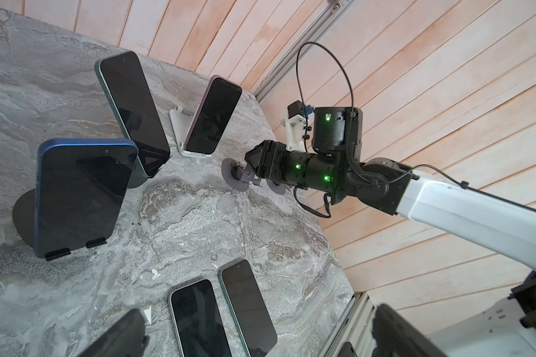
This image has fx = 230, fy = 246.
If the image gets a direction arrow showing which way the gripper must move to reach the blue-edged phone @ <84, 195>, does it point left or right?
left
To extend this photo's scene beyond the gripper, continuing away from the blue-edged phone @ <84, 195>, should I add canvas on the right or left edge?
right
